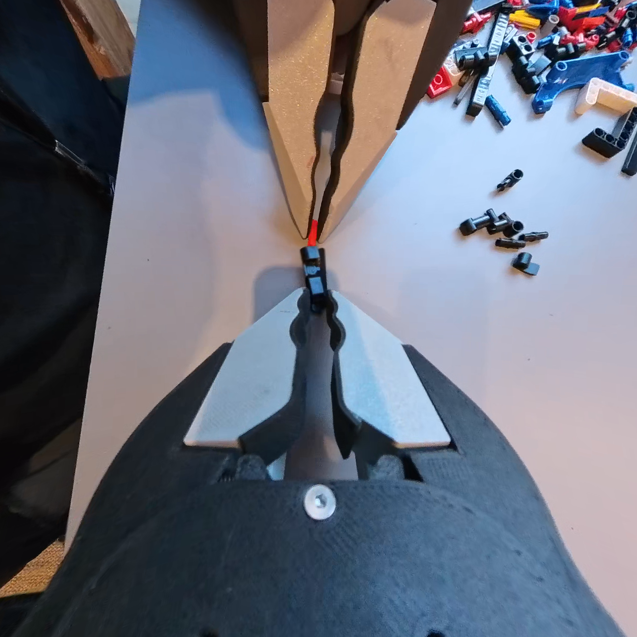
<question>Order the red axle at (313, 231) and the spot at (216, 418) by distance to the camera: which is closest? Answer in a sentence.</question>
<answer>The spot at (216, 418) is nearer.</answer>
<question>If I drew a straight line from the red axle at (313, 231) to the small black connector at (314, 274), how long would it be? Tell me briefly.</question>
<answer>1.0in or so.</answer>
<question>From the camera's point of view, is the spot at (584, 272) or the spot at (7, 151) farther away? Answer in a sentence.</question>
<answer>The spot at (584, 272) is deeper.</answer>
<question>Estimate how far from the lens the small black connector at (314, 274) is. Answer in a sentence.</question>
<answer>That's 5.9in.</answer>
